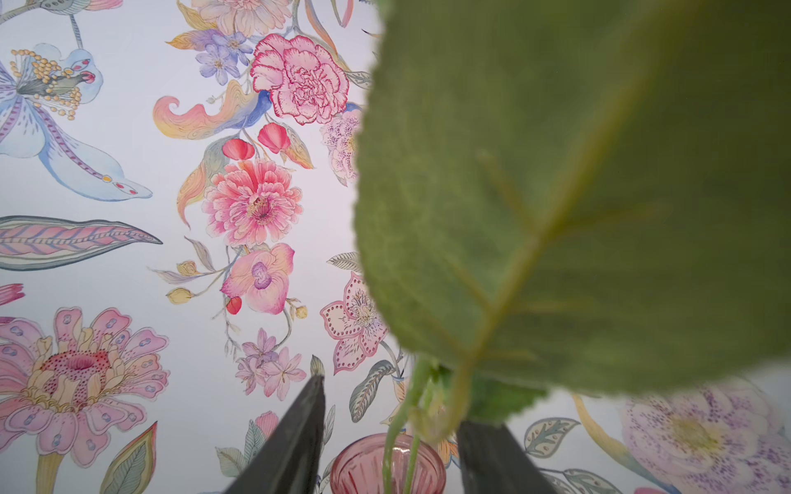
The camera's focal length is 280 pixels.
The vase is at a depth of 9.5 inches.
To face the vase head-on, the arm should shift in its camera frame down.
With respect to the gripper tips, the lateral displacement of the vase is 1.1 inches to the left.
